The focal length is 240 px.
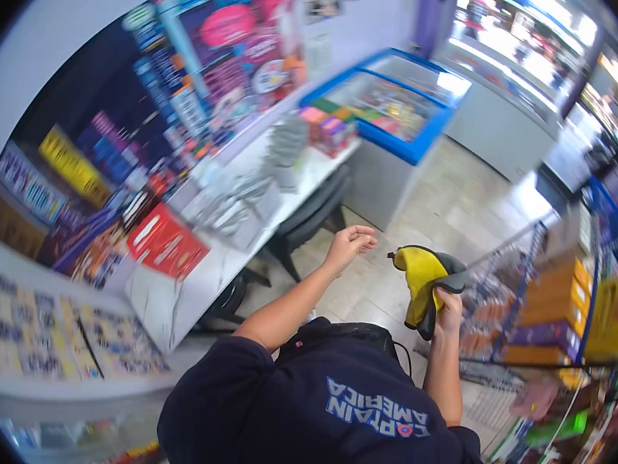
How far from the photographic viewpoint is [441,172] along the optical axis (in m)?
1.72

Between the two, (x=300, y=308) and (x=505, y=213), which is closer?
(x=300, y=308)

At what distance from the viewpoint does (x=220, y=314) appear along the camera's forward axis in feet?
3.40

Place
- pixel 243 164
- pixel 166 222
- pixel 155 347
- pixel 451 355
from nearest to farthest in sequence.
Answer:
pixel 451 355 → pixel 166 222 → pixel 155 347 → pixel 243 164

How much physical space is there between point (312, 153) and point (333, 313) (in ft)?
3.12

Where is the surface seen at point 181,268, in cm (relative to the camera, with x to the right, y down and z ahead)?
(-46.3, 13.0, 76.6)

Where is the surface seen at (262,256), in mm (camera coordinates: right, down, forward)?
(-275, 143, 1390)

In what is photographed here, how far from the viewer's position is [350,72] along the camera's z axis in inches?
48.24

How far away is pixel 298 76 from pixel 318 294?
1.02m

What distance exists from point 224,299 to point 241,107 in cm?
84.5

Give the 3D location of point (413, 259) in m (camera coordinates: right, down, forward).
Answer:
(0.175, 0.046, 0.368)

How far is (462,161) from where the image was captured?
177.8cm

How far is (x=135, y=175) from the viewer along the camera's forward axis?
0.65 meters

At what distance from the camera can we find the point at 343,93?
47.27 inches

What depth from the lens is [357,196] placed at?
1.33 m

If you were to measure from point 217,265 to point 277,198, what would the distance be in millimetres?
325

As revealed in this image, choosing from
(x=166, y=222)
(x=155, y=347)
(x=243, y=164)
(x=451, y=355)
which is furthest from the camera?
(x=243, y=164)

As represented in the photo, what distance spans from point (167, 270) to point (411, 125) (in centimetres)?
139.3

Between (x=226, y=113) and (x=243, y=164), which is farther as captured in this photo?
(x=243, y=164)

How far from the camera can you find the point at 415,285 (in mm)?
374

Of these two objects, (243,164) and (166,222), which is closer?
(166,222)

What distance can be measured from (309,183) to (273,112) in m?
0.41

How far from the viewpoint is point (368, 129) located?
0.92 meters
